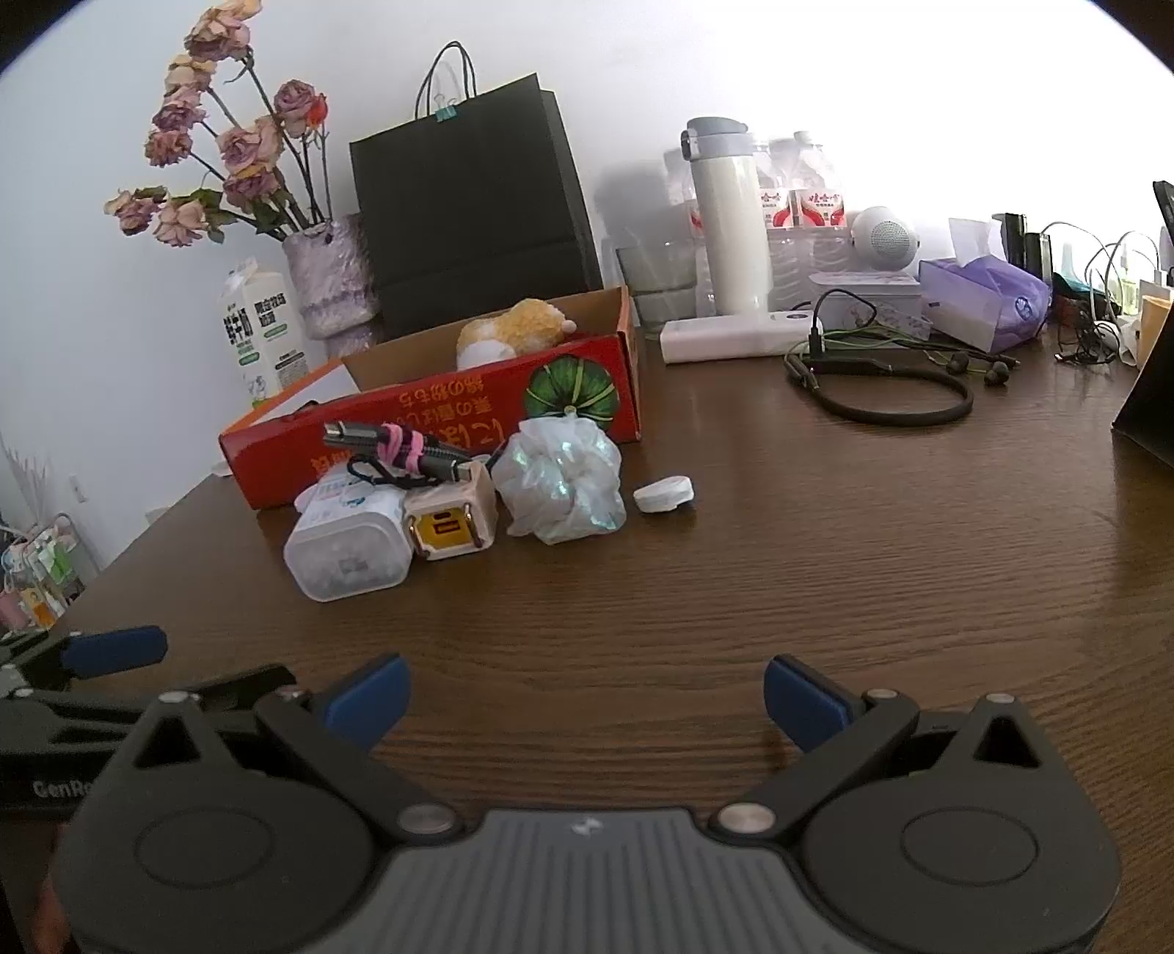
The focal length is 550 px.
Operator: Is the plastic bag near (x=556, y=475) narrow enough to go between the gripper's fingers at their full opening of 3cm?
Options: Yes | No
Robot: No
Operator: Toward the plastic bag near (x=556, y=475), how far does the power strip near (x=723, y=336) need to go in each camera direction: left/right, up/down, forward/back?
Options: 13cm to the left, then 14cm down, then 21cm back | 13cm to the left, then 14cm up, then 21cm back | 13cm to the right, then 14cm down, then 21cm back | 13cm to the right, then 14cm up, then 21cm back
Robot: 13cm to the left, then 14cm down, then 21cm back
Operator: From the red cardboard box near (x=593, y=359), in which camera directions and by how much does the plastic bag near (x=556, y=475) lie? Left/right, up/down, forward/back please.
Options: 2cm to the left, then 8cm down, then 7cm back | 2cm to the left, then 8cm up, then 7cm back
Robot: 2cm to the left, then 8cm down, then 7cm back
